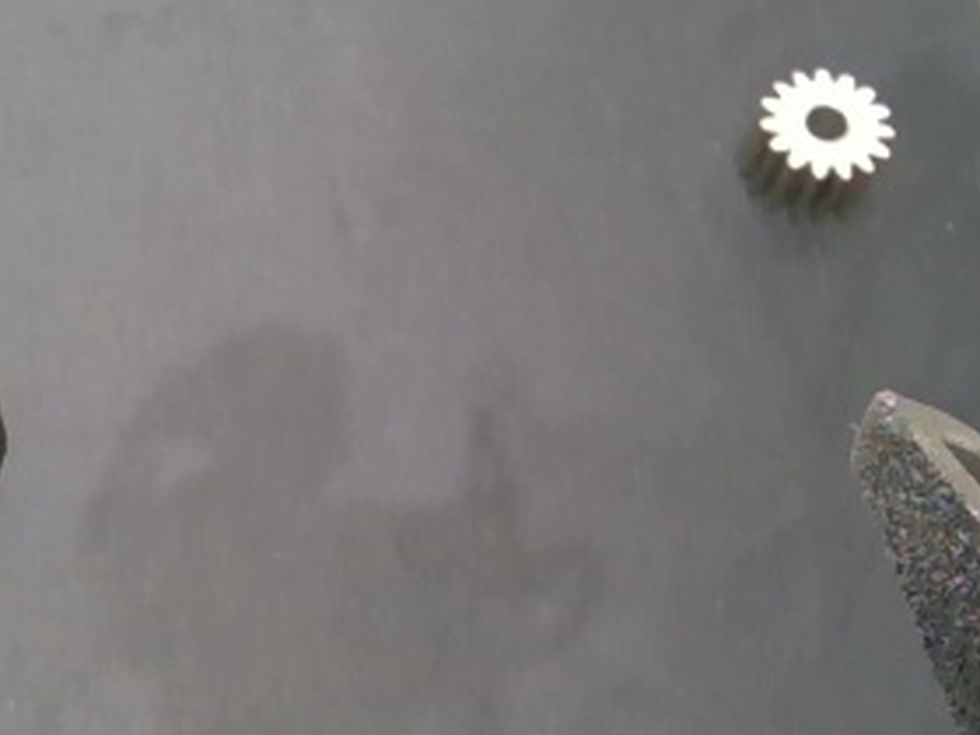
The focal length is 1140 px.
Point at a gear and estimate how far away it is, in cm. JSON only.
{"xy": [820, 127], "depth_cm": 37.1}
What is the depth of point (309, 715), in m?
0.33
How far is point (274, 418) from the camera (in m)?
0.36
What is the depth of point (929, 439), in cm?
11.3
